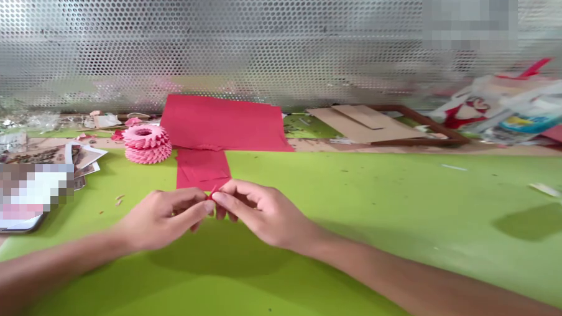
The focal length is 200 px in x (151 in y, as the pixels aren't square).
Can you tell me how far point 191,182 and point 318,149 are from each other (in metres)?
0.338

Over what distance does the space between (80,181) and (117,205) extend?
0.104 meters

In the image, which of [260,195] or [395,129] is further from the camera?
[395,129]

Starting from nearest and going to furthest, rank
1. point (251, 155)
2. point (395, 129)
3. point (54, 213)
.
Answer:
point (54, 213) < point (251, 155) < point (395, 129)

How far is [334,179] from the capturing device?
18.39 inches

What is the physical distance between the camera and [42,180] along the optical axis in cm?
19.5

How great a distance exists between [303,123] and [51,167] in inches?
35.53

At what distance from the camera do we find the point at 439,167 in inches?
23.90

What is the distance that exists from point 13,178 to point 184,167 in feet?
1.109

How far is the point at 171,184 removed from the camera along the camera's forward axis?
321 mm

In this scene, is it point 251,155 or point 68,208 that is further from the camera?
point 251,155

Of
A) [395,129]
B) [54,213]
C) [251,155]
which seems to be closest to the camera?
[54,213]

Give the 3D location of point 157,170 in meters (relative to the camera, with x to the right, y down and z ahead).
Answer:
(-0.228, 0.034, 0.337)

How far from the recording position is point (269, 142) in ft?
1.718

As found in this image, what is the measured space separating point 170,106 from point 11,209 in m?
0.434

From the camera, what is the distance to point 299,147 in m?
0.560

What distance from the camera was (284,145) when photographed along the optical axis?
1.774 ft

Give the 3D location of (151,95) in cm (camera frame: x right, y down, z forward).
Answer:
(-46.3, -32.8, 64.6)

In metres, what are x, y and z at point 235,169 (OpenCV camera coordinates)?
(-0.084, 0.031, 0.404)

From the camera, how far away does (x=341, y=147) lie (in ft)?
1.987

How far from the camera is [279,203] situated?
243 millimetres

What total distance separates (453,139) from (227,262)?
69.8 centimetres
